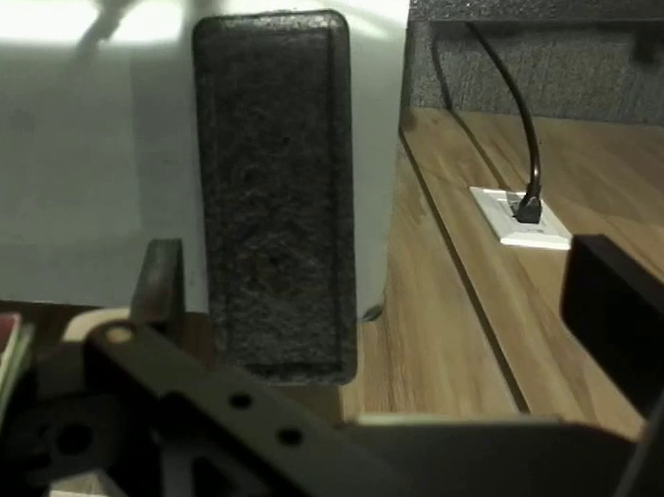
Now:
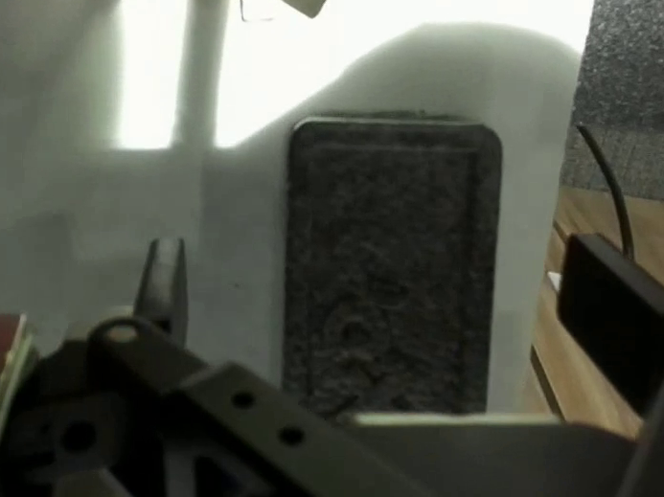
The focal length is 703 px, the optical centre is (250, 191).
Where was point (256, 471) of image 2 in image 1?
on the gripper
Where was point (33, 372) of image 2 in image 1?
on the gripper
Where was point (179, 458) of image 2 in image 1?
on the gripper
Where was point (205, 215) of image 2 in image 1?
[137, 109]
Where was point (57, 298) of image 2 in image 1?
[23, 187]
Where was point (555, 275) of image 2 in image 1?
[476, 189]
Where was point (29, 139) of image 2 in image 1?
out of view
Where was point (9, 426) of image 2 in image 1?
on the gripper
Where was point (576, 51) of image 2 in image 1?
out of view
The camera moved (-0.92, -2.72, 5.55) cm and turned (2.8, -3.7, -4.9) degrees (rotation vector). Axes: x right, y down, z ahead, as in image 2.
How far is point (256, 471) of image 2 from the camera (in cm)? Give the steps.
Same point in image 1: it moves with the camera, so can't triangulate
Depth by eye ≈ 8.0 cm
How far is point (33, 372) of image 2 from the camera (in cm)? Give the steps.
Same point in image 1: it moves with the camera, so can't triangulate
Depth by eye ≈ 11.0 cm
